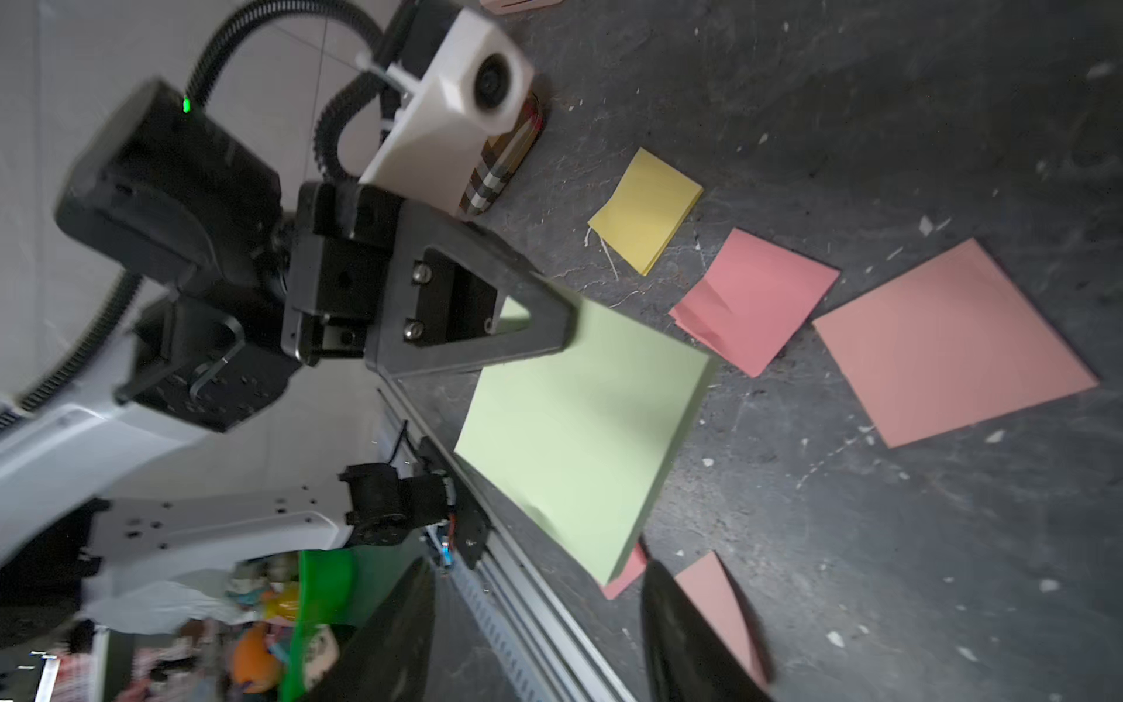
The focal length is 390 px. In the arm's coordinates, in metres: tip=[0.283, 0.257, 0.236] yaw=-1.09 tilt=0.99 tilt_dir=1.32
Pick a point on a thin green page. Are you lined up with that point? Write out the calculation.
Thin green page: at (579, 422)
Going straight down, the gripper lands at: (815, 476)
Offset right in the image ~ -0.024 m
Offset up in the image ~ 0.033 m
Image right, in the arm's axes = (cos(yaw), sin(yaw)) = (cos(-1.09), sin(-1.09)) = (0.462, -0.887)
Image up, in the arm's axes = (-sin(yaw), cos(yaw)) = (0.887, 0.462)
Move = offset right * image right + offset up * image up = -0.024 * (0.462, -0.887) + 0.033 * (0.887, 0.462) = (0.018, 0.037) m
New position = tip + move = (0.283, 0.257) + (0.018, 0.037) = (0.301, 0.294) m
Distance to move = sqrt(0.018**2 + 0.037**2) = 0.041 m
Lined up (within 0.02 m)? 0.041 >= 0.02, so no
